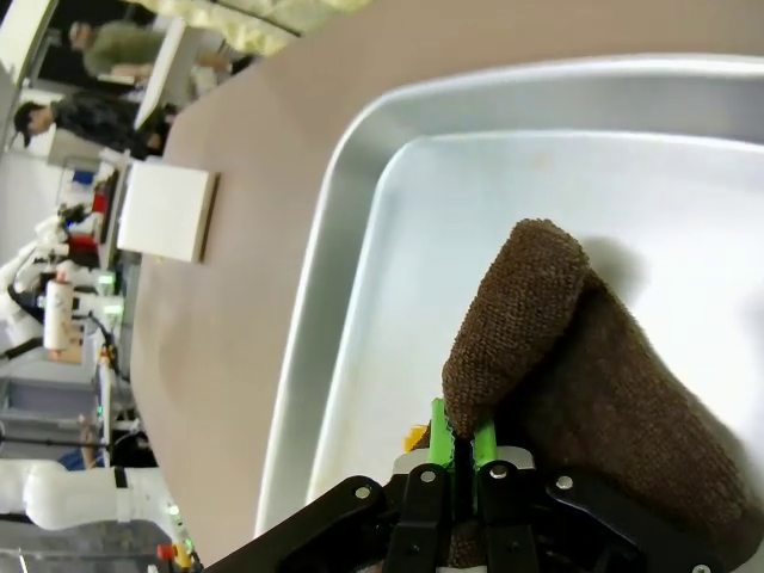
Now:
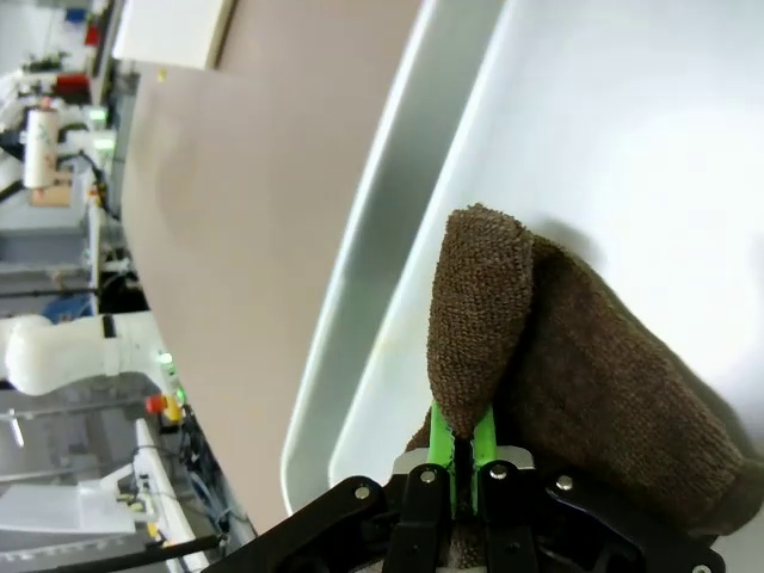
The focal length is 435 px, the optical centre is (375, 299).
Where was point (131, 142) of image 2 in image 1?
[137, 316]
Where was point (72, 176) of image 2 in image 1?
[82, 335]
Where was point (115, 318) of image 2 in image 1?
[126, 470]
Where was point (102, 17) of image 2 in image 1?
[108, 184]
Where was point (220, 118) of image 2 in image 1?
[205, 304]
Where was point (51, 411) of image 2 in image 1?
[62, 554]
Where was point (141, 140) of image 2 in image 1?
[146, 312]
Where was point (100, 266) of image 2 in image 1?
[112, 424]
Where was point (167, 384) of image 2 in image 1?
[176, 534]
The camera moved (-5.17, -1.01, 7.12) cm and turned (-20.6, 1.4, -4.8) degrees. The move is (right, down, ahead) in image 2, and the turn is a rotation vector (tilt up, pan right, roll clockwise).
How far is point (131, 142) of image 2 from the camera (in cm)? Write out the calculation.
In image 1: (137, 316)
Lens distortion: too large to triangulate
Depth ≈ 67.1 cm
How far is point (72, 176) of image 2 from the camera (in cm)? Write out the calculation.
In image 1: (82, 335)
Lens distortion: too large to triangulate
Depth ≈ 227.8 cm
